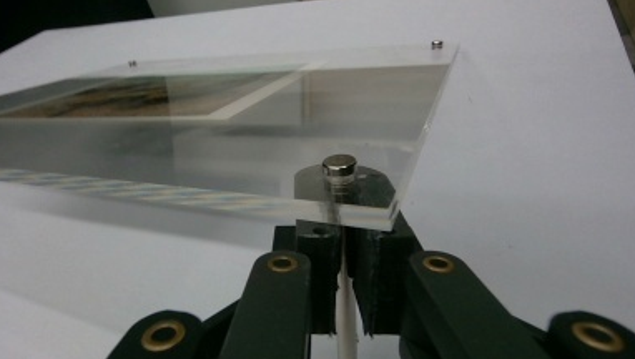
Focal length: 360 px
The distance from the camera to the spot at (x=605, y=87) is 210mm.
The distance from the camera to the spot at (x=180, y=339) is 53mm.
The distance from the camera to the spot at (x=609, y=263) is 138mm.
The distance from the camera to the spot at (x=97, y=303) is 171mm.
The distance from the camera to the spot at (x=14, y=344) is 163mm.
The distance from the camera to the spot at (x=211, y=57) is 365mm.
